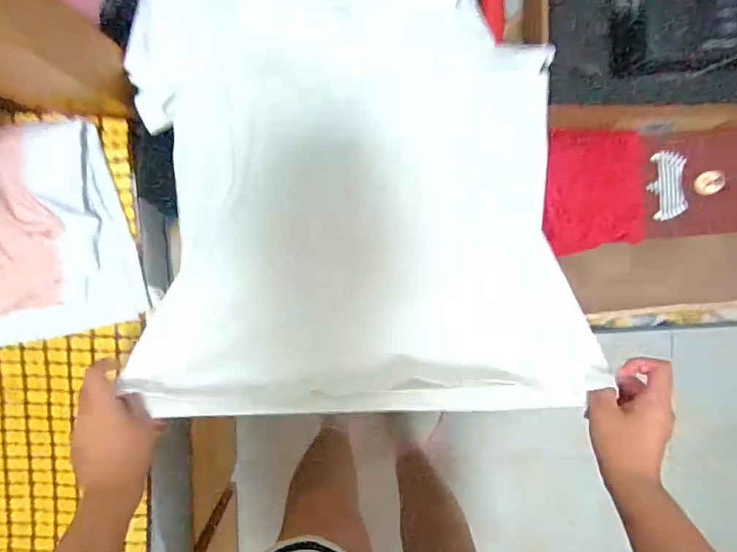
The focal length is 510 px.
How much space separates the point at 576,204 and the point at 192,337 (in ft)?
1.608

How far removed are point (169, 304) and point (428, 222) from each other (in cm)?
30.4

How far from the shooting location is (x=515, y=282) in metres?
0.573

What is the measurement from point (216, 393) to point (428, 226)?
11.80 inches

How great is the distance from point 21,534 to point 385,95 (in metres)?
0.758

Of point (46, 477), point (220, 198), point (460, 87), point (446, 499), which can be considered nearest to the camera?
point (220, 198)

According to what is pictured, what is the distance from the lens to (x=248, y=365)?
53.7cm

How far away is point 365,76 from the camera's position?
60.3cm

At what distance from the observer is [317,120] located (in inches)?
22.87

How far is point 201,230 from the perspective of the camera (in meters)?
0.546

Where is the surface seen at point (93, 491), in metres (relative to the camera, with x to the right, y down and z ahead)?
(-0.254, 0.198, 0.473)

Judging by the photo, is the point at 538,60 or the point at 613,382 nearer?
the point at 613,382

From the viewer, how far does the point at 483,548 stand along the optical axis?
3.114ft

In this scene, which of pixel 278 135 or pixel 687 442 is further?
pixel 687 442

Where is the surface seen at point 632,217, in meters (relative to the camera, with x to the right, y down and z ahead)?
(0.338, -0.076, 0.668)

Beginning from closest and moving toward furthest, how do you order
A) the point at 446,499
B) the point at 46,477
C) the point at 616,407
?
the point at 616,407
the point at 46,477
the point at 446,499

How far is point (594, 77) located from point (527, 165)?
127 mm

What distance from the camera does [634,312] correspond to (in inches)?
28.74

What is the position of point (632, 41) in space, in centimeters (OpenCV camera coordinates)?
(28.3, -25.2, 55.1)

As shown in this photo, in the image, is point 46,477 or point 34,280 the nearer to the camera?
point 34,280

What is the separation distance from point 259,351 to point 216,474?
1.542 ft

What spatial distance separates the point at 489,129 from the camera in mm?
605

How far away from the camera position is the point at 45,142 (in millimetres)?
569
